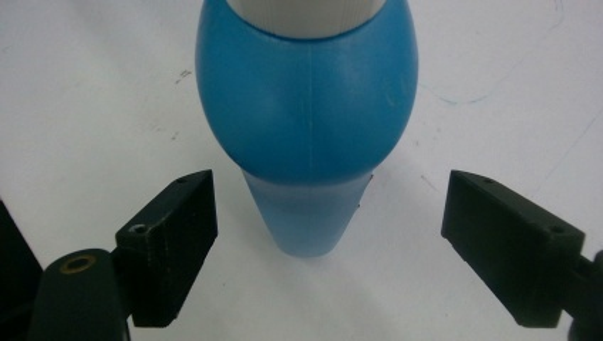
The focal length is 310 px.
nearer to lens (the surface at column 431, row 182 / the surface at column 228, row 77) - the surface at column 228, row 77
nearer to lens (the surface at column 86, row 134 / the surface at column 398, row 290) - the surface at column 398, row 290
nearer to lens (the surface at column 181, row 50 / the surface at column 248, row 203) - the surface at column 248, row 203
